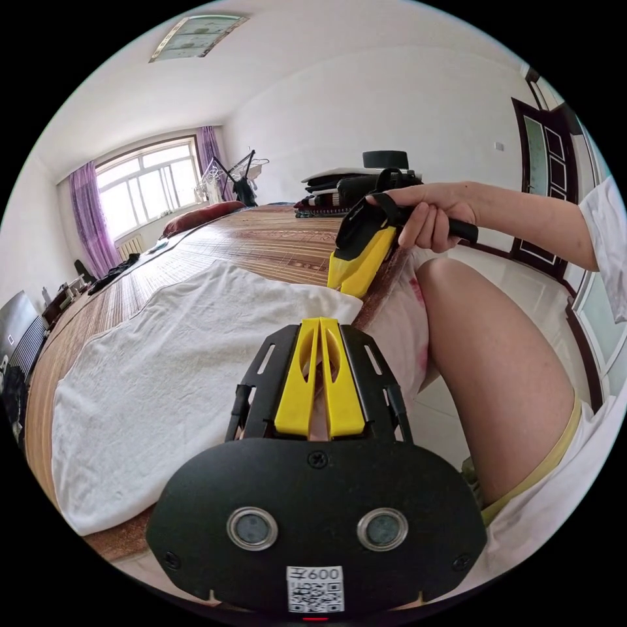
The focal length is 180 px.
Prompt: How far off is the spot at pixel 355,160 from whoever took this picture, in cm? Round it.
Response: 199 centimeters

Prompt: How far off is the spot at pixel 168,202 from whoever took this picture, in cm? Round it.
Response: 264 centimeters

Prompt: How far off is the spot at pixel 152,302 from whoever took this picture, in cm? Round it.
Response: 36 centimeters

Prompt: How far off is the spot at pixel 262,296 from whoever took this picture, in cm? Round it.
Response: 30 centimeters

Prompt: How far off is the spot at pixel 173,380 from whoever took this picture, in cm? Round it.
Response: 19 centimeters

